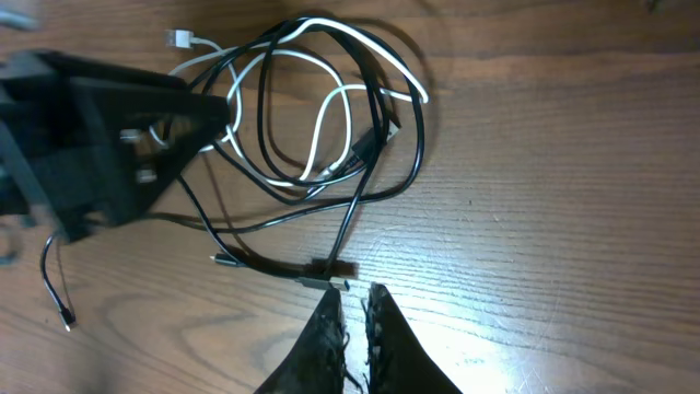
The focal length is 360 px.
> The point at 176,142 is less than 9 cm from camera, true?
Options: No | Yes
No
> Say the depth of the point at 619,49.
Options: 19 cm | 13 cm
19 cm
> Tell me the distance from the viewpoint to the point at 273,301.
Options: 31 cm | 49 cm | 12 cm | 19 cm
31 cm
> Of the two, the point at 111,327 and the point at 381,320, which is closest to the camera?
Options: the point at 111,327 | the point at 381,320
the point at 381,320
